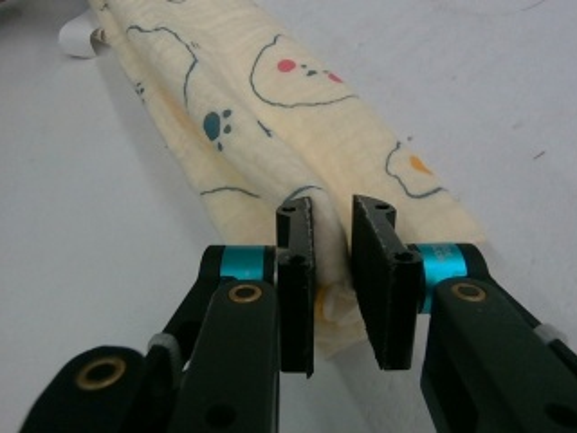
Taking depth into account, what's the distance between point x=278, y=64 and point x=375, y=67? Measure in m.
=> about 0.044 metres
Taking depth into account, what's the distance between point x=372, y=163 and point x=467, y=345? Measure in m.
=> about 0.086 metres
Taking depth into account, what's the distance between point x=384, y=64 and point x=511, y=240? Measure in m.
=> about 0.097 metres
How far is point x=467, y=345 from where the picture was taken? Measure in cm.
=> about 5.4 centimetres
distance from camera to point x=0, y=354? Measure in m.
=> about 0.158 metres
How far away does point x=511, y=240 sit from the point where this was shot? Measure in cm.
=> about 12.1 centimetres
